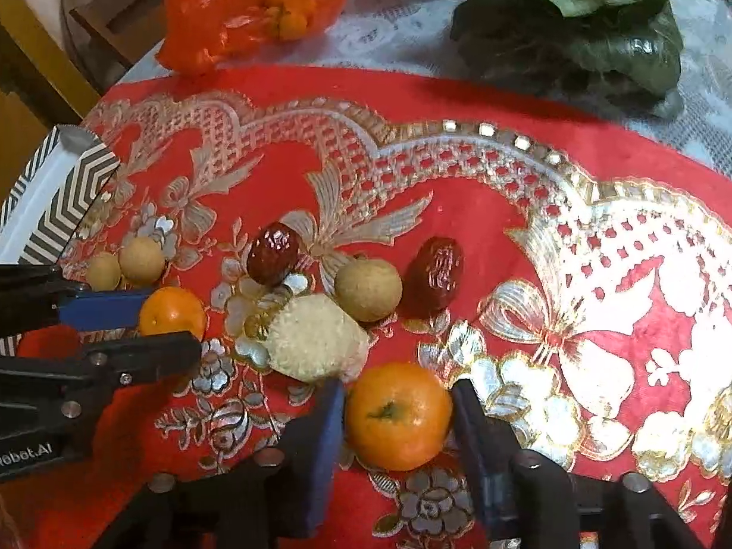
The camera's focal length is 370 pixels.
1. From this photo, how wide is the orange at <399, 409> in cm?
3.1 centimetres
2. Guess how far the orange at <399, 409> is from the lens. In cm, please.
10.0 centimetres
